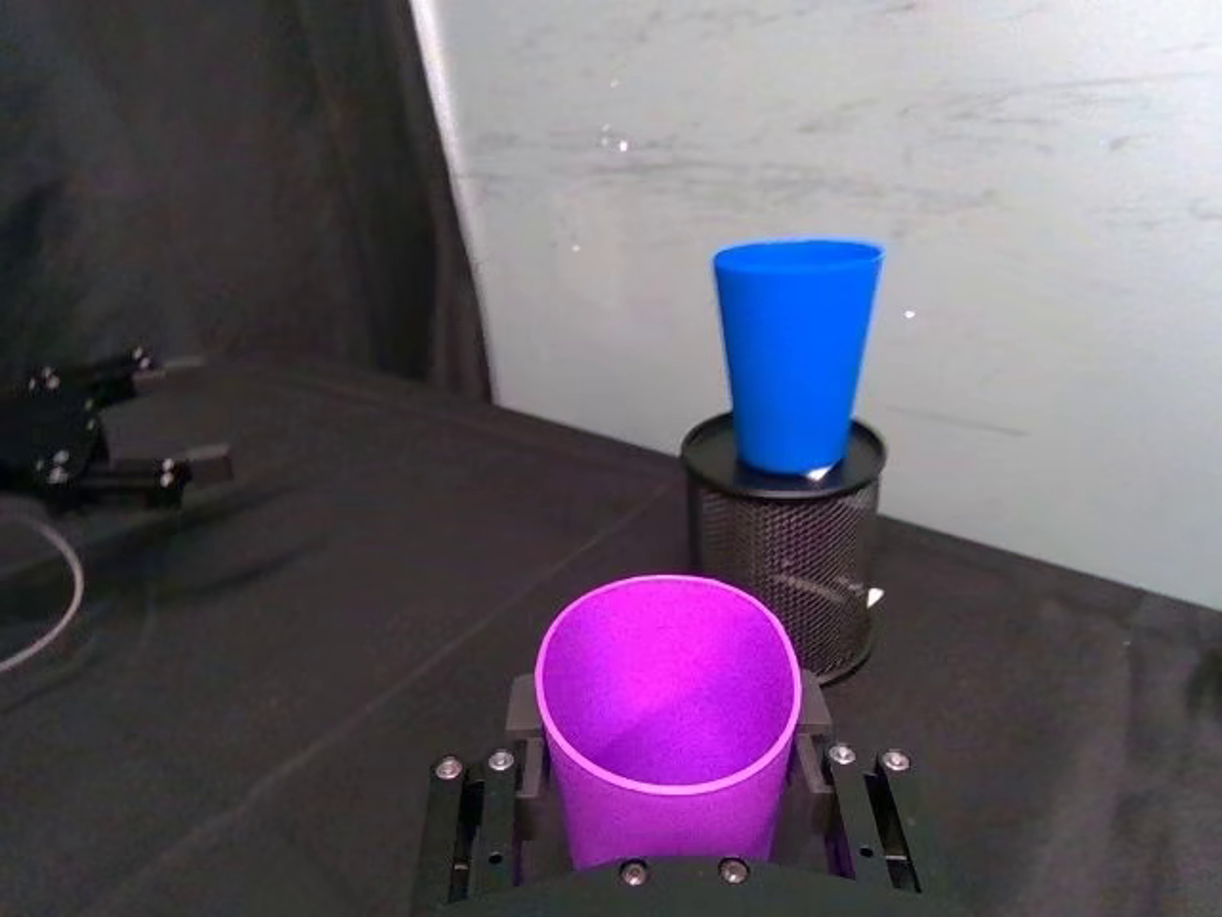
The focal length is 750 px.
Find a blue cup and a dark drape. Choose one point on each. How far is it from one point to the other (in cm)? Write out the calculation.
Blue cup: at (795, 300), depth ≈ 26.0 cm
Dark drape: at (226, 182), depth ≈ 80.1 cm
Gap in the image plane ≈ 53.4 cm
Depth gap = 80.1 − 26.0 = 54.1 cm
Total distance = √(gap in the image plane² + depth gap²) = √(53.4² + 54.1²) = 76.0 cm
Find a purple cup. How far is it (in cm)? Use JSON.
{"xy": [669, 679], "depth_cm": 17.3}
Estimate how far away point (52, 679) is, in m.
0.37
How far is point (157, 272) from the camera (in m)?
0.78
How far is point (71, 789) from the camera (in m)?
0.30
